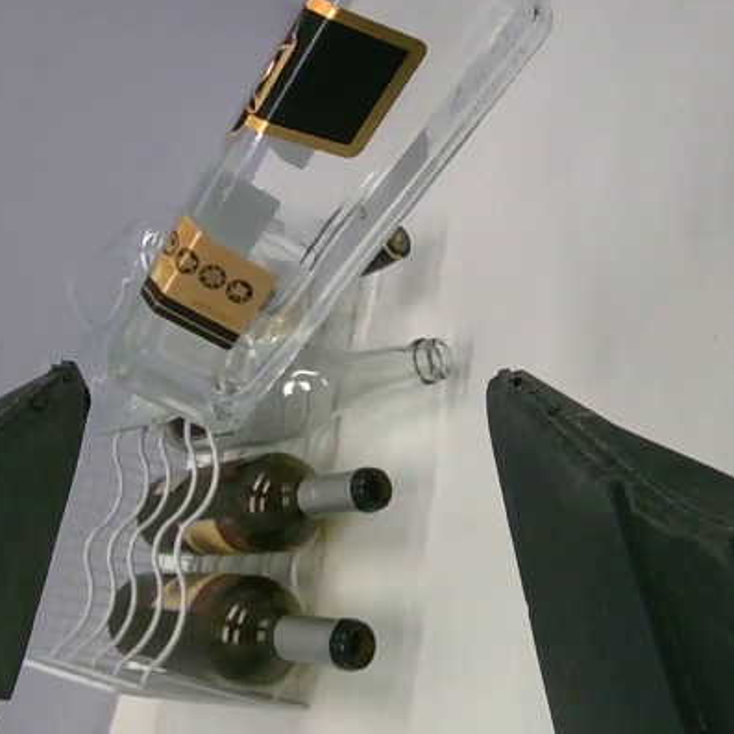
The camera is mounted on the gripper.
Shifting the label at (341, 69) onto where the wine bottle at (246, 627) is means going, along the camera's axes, 5.5 centimeters left, 28.7 centimeters down and 26.5 centimeters forward.
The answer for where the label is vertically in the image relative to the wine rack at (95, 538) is up.
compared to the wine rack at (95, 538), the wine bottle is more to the right in this shot.
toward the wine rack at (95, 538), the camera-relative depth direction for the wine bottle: farther
